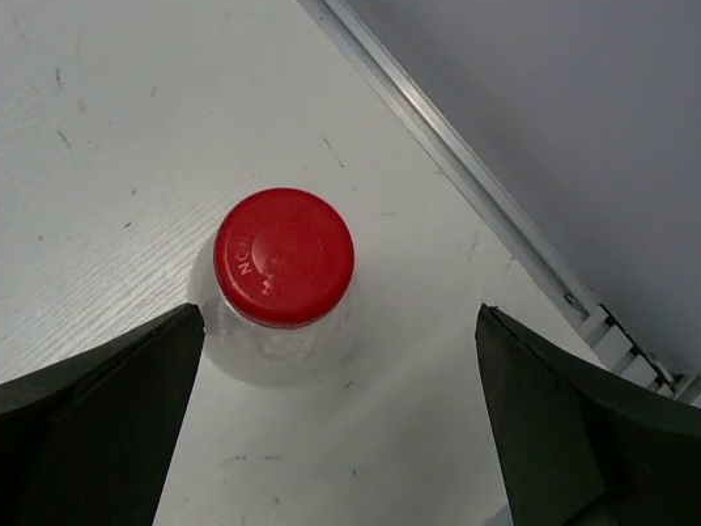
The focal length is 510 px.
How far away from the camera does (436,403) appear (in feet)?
1.115

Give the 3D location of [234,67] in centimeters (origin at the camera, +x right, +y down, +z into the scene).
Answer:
(-8.1, -13.6, 35.6)

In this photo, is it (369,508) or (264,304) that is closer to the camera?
(264,304)

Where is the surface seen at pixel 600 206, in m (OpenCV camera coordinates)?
(0.168, -0.038, 0.339)

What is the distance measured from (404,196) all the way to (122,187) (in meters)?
0.188

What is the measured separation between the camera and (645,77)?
256 millimetres

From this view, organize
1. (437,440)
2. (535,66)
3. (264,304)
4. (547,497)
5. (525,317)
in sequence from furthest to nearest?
(525,317) → (437,440) → (535,66) → (264,304) → (547,497)

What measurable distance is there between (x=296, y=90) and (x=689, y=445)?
346 millimetres

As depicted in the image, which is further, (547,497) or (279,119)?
(279,119)

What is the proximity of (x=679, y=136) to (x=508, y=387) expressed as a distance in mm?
220

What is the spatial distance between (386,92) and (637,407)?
33.6 cm

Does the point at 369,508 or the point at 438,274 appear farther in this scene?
the point at 438,274

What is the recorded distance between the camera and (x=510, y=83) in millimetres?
332

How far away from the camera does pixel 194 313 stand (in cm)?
14.7

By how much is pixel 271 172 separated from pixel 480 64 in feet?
0.522

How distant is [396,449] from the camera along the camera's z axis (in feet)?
1.085

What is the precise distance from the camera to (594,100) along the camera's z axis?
0.289 metres

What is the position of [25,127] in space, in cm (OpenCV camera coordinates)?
(-20.8, -8.7, 32.8)

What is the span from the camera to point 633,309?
1.244 feet

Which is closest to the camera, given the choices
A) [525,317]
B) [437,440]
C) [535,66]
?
[535,66]

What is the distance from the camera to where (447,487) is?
0.332 m

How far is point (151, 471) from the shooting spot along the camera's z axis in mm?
117

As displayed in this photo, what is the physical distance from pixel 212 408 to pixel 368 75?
0.257 m
